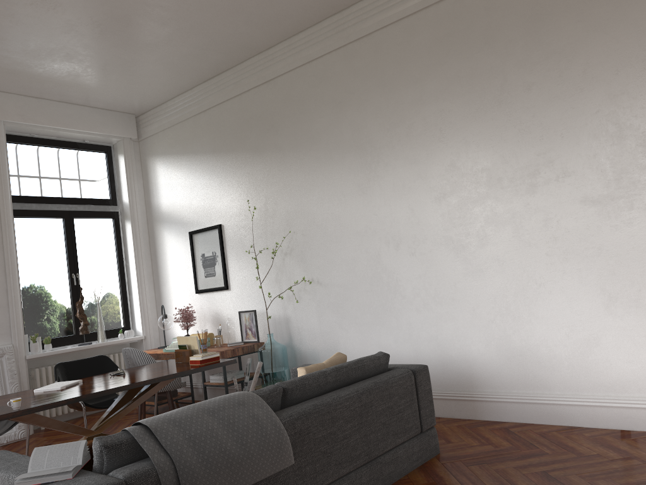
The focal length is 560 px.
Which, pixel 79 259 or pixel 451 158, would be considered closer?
pixel 451 158

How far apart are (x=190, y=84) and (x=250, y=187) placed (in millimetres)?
1643

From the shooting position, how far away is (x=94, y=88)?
266 inches

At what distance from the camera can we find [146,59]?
6.16 metres

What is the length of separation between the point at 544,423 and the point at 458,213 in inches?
72.8

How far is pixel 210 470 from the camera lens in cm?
250

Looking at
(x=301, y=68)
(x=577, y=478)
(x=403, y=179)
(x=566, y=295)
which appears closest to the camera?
(x=577, y=478)

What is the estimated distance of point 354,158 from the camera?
5581 mm

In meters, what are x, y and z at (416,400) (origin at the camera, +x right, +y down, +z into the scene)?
(0.65, 1.02, 3.92)

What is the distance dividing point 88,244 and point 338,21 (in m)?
4.44

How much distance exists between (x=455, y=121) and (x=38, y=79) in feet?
15.4

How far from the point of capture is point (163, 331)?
7.21 m

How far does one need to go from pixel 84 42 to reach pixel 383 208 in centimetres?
341

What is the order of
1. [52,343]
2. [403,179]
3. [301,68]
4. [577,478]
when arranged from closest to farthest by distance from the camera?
1. [577,478]
2. [403,179]
3. [301,68]
4. [52,343]

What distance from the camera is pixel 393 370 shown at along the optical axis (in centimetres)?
397

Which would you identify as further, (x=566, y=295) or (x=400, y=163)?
(x=400, y=163)

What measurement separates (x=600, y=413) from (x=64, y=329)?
616 centimetres

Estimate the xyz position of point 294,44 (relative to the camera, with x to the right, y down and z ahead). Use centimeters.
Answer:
(-30, -225, 599)

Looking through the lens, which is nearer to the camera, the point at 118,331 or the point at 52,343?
the point at 52,343

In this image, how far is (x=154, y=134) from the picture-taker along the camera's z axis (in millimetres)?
7765

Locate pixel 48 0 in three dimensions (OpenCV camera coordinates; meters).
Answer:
(-2.34, -2.17, 4.78)

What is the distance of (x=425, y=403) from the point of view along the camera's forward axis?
13.1 feet

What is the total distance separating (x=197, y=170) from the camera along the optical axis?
7189 mm
